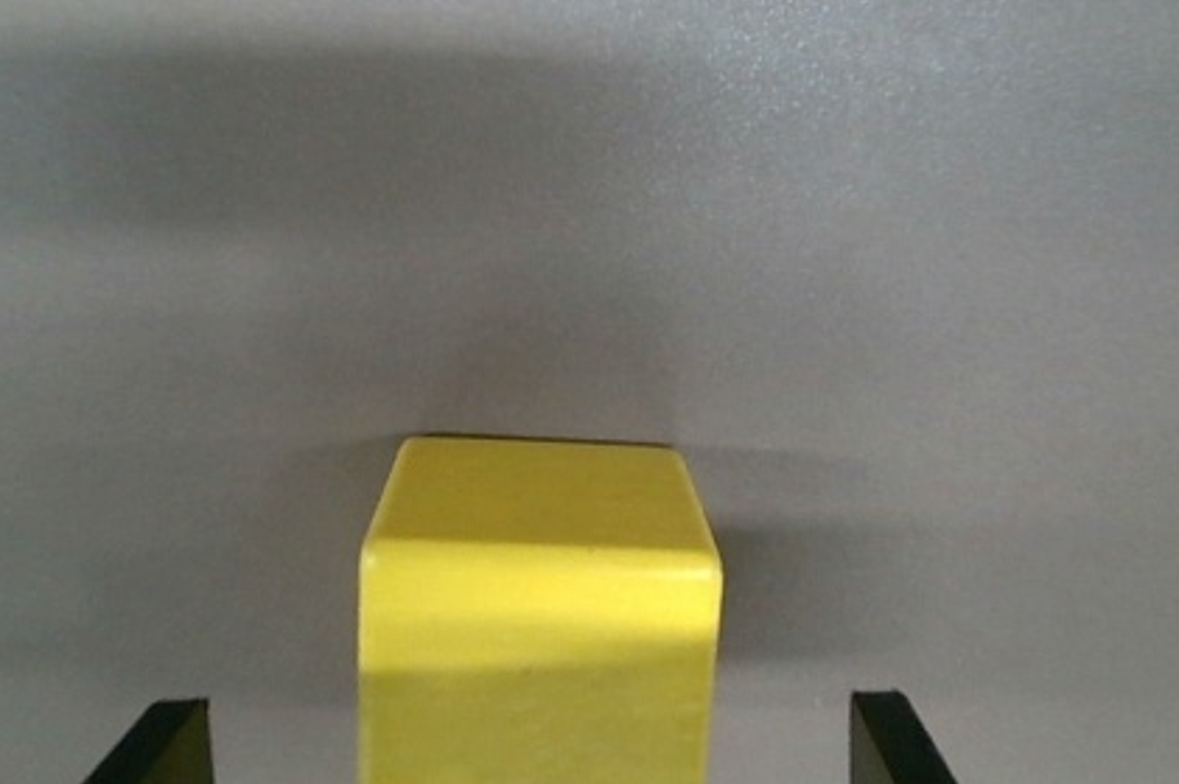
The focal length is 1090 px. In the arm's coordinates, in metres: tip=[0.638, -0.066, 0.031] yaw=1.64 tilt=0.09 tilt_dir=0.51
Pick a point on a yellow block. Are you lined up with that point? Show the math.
Yellow block: pixel (536, 575)
Spot straight below the gripper: (532, 715)
Error right in the image ≈ 0.002 m
Error up in the image ≈ 0.028 m
Image right, in the arm's axes = (cos(yaw), sin(yaw)) = (cos(1.64), sin(1.64)) = (-0.069, 0.998)
Image up, in the arm's axes = (-sin(yaw), cos(yaw)) = (-0.998, -0.069)
Move = error right * image right + error up * image up = 0.002 * (-0.069, 0.998) + 0.028 * (-0.998, -0.069) = (-0.028, 0.000) m
Target = tip + move = (0.638, -0.066) + (-0.028, 0.000) = (0.610, -0.066) m
Length of the move = sqrt((-0.028)^2 + 0.000^2) = 0.028 m
Lined up (within 0.02 m)? 0.028 >= 0.02, so no
